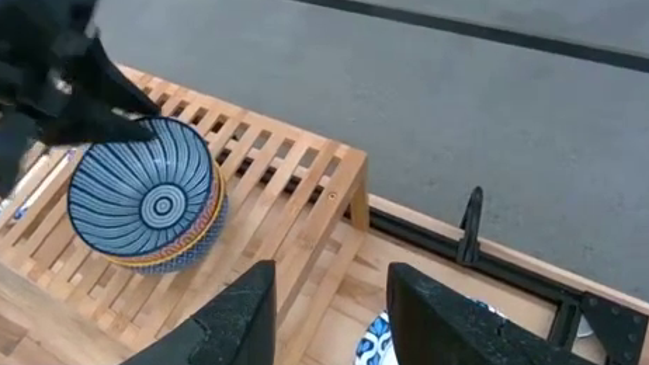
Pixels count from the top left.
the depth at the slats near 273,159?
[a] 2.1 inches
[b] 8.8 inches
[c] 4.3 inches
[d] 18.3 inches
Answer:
d
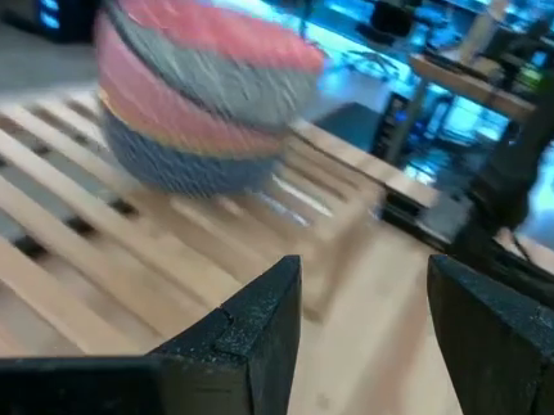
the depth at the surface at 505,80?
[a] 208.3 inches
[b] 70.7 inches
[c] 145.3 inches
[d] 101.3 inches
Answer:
b
